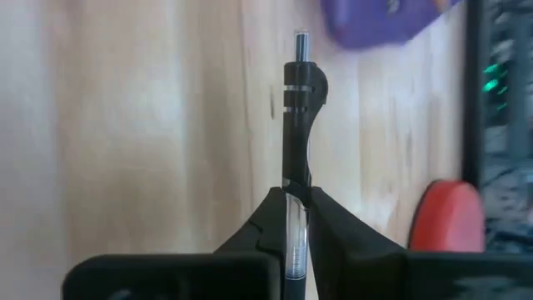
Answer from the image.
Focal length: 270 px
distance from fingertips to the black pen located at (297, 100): 4.0 cm.
